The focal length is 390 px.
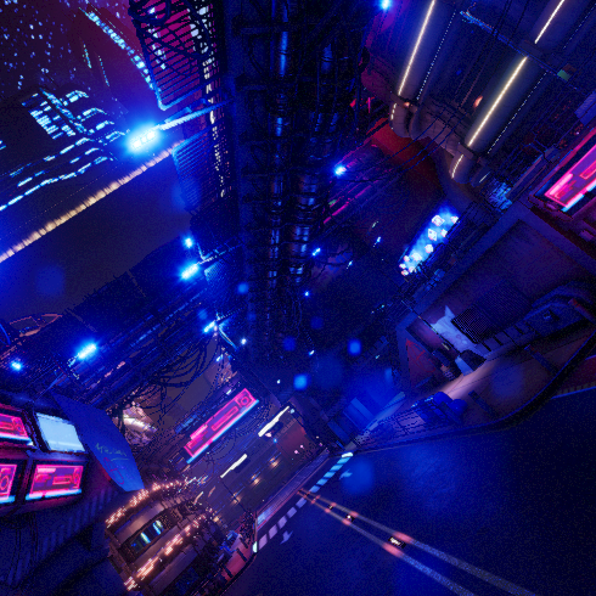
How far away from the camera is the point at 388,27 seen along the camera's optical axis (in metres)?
22.0

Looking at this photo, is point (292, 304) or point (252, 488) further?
point (252, 488)

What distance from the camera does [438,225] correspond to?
36934 mm

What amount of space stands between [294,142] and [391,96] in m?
10.9

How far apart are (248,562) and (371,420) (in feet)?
58.3

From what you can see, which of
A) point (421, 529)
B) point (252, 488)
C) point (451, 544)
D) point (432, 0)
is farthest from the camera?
point (252, 488)

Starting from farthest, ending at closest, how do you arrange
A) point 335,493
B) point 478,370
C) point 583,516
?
1. point 335,493
2. point 478,370
3. point 583,516

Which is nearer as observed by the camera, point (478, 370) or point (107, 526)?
point (478, 370)

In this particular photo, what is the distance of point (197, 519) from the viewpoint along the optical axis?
1370 inches

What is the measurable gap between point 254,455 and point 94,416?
59800 mm

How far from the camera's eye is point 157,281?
2858 cm

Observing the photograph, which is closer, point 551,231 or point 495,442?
point 495,442

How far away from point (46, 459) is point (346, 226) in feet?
92.0

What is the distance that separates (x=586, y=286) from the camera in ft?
48.2

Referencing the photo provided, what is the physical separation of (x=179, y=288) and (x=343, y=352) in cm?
1893

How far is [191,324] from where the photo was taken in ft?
95.2

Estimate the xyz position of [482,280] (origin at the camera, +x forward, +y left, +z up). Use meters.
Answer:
(18.89, -8.43, 0.72)

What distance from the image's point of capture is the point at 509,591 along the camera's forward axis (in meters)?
6.39

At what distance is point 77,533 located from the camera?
1594 cm

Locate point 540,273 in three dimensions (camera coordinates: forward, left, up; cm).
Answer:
(1636, -951, 90)

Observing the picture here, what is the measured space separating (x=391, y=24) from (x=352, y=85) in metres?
12.3

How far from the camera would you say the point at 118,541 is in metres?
28.1

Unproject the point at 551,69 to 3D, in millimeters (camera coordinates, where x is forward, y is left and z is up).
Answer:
(13056, -7593, 6821)
